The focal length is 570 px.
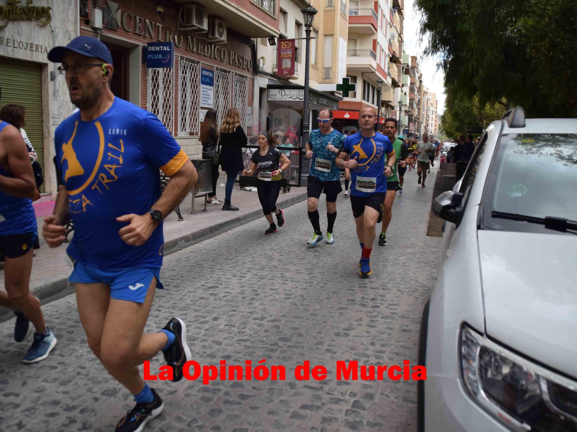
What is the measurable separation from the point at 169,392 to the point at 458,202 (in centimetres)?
209

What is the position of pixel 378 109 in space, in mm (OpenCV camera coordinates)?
(6930, -8188, 43790)

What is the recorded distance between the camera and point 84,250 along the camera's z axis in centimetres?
280

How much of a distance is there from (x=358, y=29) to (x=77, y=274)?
44159 mm

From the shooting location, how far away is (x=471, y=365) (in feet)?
6.55

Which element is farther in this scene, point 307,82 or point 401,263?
point 307,82

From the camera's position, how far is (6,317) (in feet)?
16.1

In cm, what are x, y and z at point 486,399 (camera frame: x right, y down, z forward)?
(66, 61, 190)

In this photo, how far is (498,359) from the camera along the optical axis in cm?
192

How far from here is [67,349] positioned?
13.8 ft

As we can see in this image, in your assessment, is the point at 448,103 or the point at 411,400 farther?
the point at 448,103

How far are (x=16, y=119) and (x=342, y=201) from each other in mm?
8994

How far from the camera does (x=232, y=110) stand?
1154 centimetres

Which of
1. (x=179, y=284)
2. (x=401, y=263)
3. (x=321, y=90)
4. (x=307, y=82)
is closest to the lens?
(x=179, y=284)

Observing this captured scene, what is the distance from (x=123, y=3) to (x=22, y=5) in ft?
12.7

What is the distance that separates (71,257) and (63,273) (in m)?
3.29

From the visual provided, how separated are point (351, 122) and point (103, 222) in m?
42.1

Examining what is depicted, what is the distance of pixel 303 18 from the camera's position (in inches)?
1081

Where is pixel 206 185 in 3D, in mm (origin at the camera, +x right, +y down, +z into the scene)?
(-1557, -577, 10788)

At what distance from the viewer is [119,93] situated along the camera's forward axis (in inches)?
599

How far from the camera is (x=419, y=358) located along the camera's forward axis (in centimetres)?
300

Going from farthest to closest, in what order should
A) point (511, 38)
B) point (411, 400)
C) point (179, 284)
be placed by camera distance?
point (511, 38) → point (179, 284) → point (411, 400)

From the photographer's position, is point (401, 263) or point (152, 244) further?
point (401, 263)
